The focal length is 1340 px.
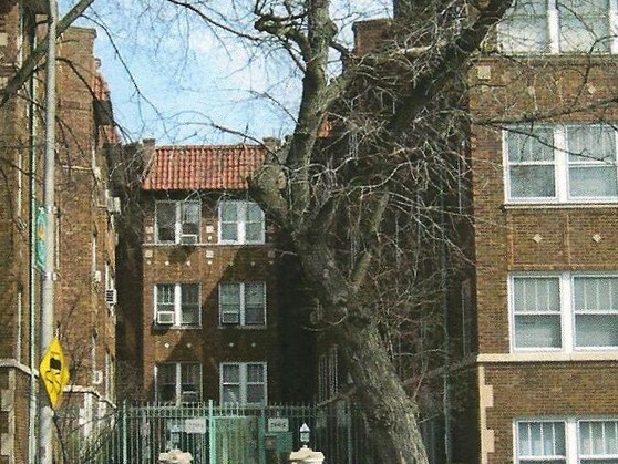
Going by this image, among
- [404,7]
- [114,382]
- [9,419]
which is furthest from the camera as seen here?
[114,382]

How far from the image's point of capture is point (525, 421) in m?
27.7

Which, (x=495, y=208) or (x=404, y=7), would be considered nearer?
(x=404, y=7)

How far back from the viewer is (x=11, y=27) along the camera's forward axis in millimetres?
28597

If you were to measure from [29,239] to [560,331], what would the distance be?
11555 millimetres

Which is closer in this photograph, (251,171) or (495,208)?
(251,171)

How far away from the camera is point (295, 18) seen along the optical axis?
19667mm

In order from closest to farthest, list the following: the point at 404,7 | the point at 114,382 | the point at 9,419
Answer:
the point at 404,7 → the point at 9,419 → the point at 114,382

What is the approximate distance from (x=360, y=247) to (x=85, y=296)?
29.6ft

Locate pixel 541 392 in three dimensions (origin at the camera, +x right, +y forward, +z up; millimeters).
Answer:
(4720, 27650, -3276)

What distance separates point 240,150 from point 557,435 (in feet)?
35.5

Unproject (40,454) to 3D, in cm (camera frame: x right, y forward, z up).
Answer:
(-396, 1958, -329)

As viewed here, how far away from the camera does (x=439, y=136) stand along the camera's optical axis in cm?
1994

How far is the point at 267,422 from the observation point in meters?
33.1

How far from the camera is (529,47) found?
27995 mm

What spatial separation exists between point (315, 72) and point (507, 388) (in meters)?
10.4

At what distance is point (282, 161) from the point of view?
2052 cm

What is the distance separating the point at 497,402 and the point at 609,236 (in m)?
4.16

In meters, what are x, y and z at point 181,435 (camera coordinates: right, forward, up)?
(-3.27, 34.17, -5.22)

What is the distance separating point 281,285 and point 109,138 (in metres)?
8.00

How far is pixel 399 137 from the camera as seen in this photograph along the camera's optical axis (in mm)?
20278

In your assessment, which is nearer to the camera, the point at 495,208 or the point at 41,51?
the point at 41,51

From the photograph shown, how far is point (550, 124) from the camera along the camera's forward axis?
1049 inches
